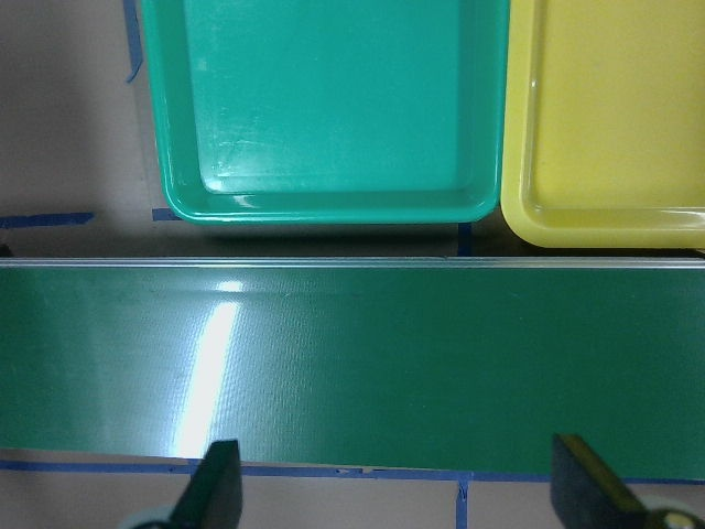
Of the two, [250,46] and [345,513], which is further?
[345,513]

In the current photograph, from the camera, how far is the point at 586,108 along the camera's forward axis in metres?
0.359

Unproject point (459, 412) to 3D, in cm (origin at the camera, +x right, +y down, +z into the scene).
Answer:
(7.2, 10.2, 35.4)

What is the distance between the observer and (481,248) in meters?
0.394

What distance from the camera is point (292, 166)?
0.391 m

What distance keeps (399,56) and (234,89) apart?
0.124m

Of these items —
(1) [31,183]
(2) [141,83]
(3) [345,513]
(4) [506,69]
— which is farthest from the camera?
(3) [345,513]

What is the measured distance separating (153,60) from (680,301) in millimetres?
388

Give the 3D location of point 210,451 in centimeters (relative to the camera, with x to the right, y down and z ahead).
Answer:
(-3.9, 5.0, 13.8)

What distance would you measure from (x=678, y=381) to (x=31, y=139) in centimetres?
50.9

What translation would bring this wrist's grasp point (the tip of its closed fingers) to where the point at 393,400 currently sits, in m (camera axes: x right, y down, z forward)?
(0.015, 0.037, 0.197)

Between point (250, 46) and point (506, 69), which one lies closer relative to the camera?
point (506, 69)

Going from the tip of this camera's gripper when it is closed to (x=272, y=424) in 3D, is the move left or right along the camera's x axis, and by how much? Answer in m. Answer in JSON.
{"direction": "left", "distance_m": 0.071}

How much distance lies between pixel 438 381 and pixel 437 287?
0.221 ft

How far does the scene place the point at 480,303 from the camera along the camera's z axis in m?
0.334

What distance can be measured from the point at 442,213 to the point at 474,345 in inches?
3.75

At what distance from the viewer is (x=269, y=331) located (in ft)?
1.163

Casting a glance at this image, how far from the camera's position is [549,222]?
362 mm

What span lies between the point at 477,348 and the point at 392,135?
6.49 inches

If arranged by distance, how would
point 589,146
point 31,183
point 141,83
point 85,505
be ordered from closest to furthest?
1. point 589,146
2. point 141,83
3. point 31,183
4. point 85,505

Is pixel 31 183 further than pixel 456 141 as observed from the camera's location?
Yes

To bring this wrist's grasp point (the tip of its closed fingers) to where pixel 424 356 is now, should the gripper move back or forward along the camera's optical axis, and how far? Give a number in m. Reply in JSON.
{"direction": "forward", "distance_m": 0.187}

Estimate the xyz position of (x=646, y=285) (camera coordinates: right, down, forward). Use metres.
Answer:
(0.182, 0.013, 0.320)

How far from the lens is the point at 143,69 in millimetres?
387

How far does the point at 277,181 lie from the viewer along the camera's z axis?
15.56 inches

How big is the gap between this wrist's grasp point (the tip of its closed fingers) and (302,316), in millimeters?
196

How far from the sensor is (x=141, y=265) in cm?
35.4
